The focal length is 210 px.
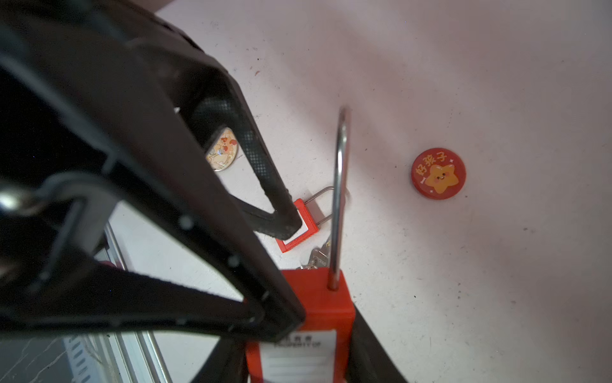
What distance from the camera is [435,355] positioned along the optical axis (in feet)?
0.659

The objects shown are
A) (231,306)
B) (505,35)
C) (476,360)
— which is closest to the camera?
(231,306)

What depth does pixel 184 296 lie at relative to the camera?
6.2cm

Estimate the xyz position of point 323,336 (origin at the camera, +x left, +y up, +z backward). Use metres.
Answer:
(-0.010, -0.045, -0.071)

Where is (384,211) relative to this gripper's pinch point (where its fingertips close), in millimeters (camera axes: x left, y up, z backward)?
(-98, 30, -134)

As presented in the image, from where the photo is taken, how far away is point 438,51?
0.785 feet

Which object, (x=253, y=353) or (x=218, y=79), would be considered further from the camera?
(x=218, y=79)

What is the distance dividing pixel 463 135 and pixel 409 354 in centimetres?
21.2

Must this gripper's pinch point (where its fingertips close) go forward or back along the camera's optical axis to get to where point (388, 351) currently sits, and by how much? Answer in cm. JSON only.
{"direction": "forward", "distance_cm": 11.6}

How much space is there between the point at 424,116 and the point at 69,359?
21.28 inches

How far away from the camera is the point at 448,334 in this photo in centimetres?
20.1

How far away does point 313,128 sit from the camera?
260 millimetres

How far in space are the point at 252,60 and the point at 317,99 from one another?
10.9cm

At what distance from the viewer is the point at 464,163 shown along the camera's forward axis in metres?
0.218

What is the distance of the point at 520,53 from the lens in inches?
8.68

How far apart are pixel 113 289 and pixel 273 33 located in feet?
1.074

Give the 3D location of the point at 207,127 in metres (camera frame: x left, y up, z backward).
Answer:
(0.040, 0.028, -0.100)

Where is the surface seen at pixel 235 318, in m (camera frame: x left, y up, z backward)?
(0.017, -0.035, -0.063)

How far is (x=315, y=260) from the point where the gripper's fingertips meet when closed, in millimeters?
145

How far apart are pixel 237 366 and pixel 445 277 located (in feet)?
0.716

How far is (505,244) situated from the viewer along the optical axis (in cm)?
20.1

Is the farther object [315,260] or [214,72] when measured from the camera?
[315,260]

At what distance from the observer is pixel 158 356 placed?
0.871 ft

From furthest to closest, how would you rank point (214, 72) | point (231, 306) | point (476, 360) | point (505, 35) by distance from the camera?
point (505, 35), point (476, 360), point (214, 72), point (231, 306)

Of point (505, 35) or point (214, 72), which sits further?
point (505, 35)

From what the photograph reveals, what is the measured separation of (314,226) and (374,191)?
76 millimetres

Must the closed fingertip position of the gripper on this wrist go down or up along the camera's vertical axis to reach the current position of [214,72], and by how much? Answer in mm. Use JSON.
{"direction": "up", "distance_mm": 98}
